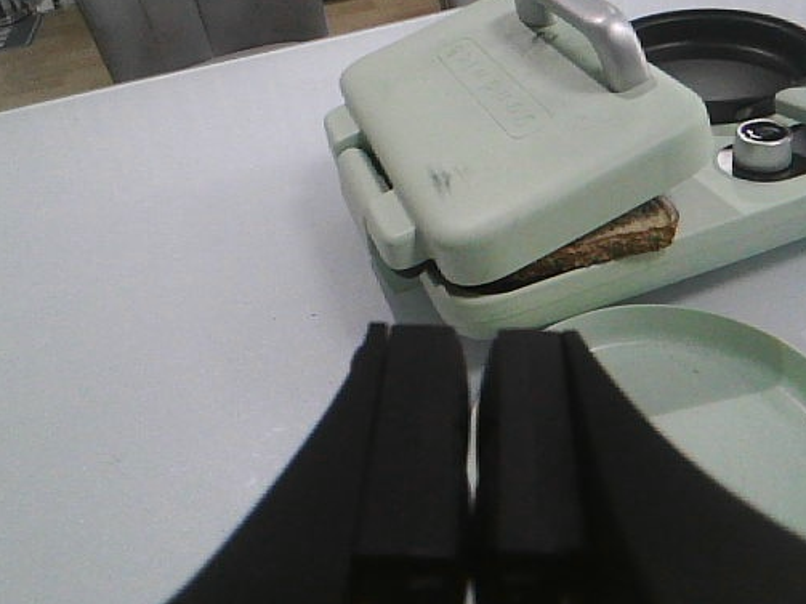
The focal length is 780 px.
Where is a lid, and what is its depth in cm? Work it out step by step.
Position in the image: (486, 141)
Edges: (353, 209), (642, 57)
Apparent span = √((642 - 353)² + (209 - 57)²) = 327 px
Physical span ≈ 18.7 cm
Depth = focal length × physical span / apparent span = 780 × 18.7 / 327 = 44.6 cm
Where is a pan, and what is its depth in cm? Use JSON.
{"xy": [734, 56], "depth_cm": 62.0}
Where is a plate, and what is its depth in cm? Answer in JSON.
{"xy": [749, 409], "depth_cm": 39.3}
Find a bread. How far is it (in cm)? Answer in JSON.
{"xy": [646, 229], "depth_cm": 41.4}
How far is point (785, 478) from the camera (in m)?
0.359
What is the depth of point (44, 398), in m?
0.462
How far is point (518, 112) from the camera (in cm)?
45.2
